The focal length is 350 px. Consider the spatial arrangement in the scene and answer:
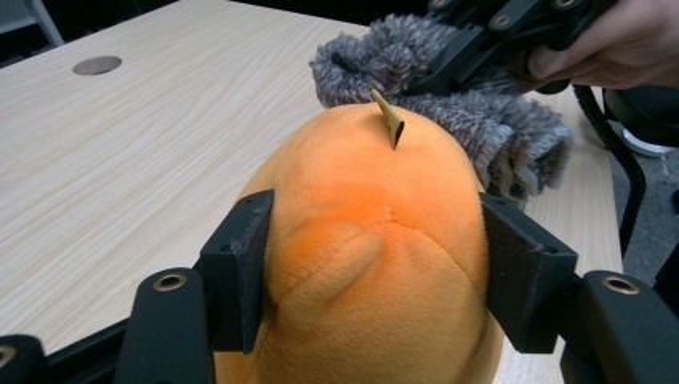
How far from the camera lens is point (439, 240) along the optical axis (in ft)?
0.257

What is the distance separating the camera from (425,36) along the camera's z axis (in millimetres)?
136

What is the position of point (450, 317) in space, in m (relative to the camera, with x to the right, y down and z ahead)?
(0.024, 0.028, 0.076)

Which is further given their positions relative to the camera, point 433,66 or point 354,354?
point 433,66

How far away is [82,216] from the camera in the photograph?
0.234 meters

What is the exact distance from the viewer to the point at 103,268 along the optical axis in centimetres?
20.7

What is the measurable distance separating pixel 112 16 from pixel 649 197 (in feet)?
8.606

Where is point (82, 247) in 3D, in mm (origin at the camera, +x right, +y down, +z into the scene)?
(-162, 35, 217)

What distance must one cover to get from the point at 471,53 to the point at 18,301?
26.4 cm

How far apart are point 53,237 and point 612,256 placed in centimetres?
35.7

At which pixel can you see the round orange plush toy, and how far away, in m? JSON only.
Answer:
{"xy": [377, 240], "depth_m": 0.075}

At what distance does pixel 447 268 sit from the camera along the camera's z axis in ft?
0.253

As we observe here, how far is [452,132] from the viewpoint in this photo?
0.132 metres

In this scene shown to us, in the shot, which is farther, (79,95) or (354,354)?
(79,95)

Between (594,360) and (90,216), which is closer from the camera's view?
(594,360)

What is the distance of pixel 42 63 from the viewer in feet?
1.280

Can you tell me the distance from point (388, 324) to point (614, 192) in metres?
0.278

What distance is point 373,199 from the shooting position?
3.12 inches
